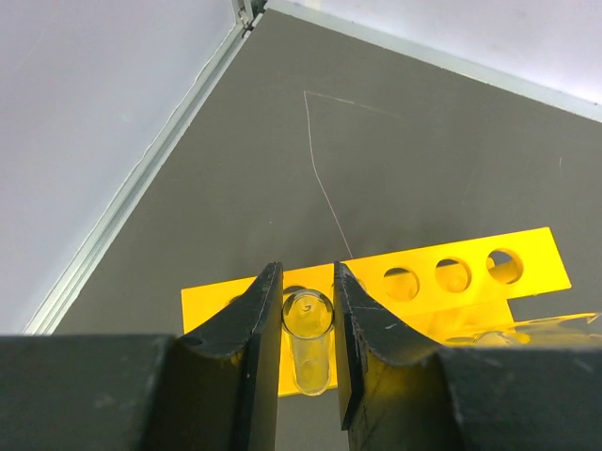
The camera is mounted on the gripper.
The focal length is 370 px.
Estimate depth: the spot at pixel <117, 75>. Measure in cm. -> It's roughly 32.3 cm from the lens.
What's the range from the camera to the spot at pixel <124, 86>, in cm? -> Around 33.6 cm.
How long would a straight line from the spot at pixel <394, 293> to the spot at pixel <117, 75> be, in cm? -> Roughly 30.0 cm in a straight line.
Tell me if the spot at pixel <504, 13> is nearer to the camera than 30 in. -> Yes.
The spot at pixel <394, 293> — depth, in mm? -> 222 mm, roughly.
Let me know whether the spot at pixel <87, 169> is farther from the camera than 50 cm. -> No.
